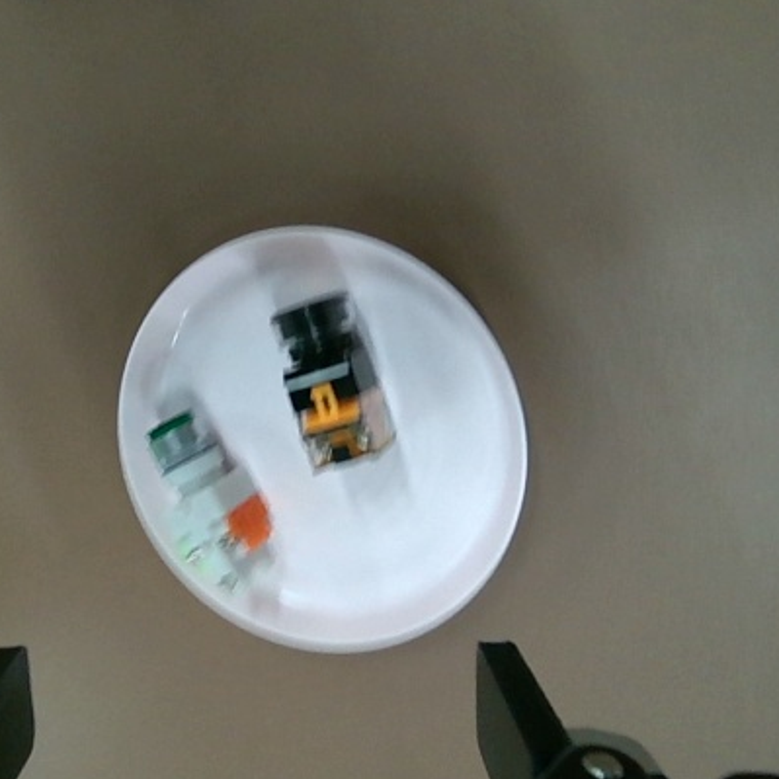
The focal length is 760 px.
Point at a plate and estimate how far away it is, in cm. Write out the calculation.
Location: (387, 539)
Endpoints: (322, 229), (322, 651)
Apparent size = 651 - 229 = 422 px
Actual size ≈ 18.7 cm
Distance from the camera = focal length × actual size / apparent size = 760 × 18.7 / 422 = 33.7 cm
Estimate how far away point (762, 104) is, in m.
0.262
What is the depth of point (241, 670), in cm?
37.3
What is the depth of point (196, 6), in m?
0.325
